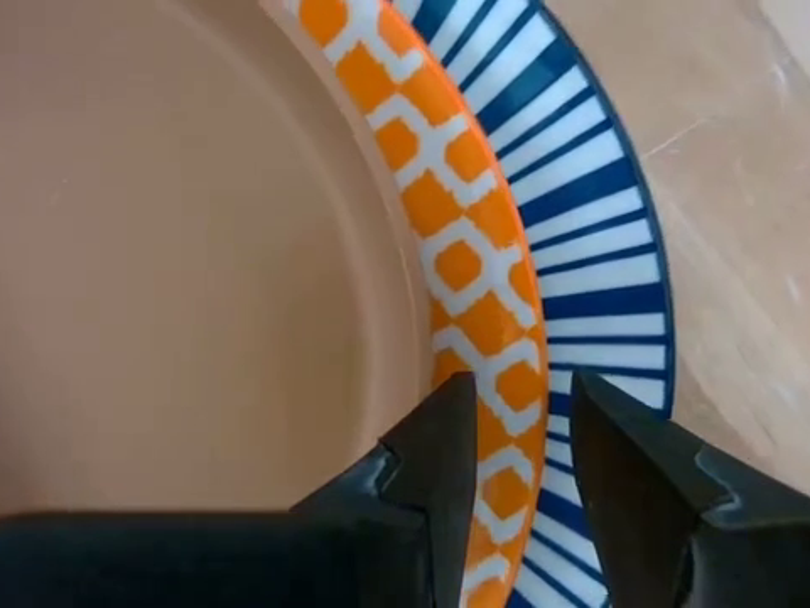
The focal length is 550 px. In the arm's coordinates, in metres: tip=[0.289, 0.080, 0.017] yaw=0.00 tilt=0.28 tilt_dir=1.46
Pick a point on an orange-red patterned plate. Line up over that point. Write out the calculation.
Orange-red patterned plate: pixel (478, 287)
Where the gripper would land: (526, 388)
Gap right in the picture ≈ -0.010 m
Gap up in the picture ≈ 0.021 m
Picture right, in the arm's axes = (cos(yaw), sin(yaw)) = (cos(0.00), sin(0.00)) = (1.000, 0.000)
Picture up, in the arm's axes = (-sin(yaw), cos(yaw)) = (0.000, 1.000)
Move = gap right · picture right + gap up · picture up = -0.010 · (1.000, 0.000) + 0.021 · (0.000, 1.000) = (-0.010, 0.021) m
New position = tip + move = (0.289, 0.080) + (-0.010, 0.021) = (0.279, 0.101) m
Distance to move = √((-0.010)² + 0.021²) = 0.023 m
Lined up before the move (within 0.02 m)? 0.023 ≥ 0.02, so no
